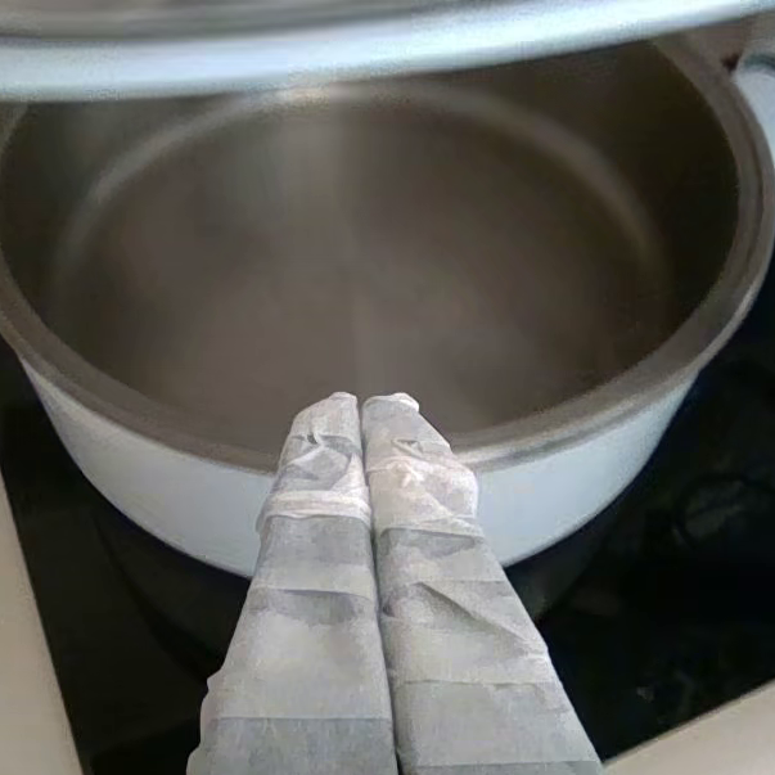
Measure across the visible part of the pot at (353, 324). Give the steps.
Actual span ≈ 26.1 cm
Endpoints: (21, 359), (758, 282)
Apparent span = √((758 - 21)² + (359 - 282)²) = 741 px
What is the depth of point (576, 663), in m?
0.344
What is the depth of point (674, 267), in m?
0.377
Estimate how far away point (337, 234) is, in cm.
46.1
